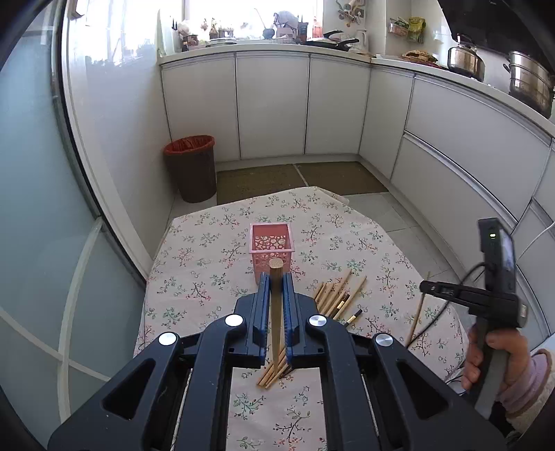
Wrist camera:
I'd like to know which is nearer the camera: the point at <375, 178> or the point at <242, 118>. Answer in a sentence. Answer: The point at <242, 118> is closer.
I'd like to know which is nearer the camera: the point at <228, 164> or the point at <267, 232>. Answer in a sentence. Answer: The point at <267, 232> is closer.
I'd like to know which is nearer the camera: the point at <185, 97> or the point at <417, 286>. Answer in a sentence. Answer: The point at <417, 286> is closer.
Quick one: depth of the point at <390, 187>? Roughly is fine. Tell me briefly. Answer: Estimated at 116 cm.
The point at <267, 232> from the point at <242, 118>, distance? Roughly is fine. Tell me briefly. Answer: Just about 91 cm.
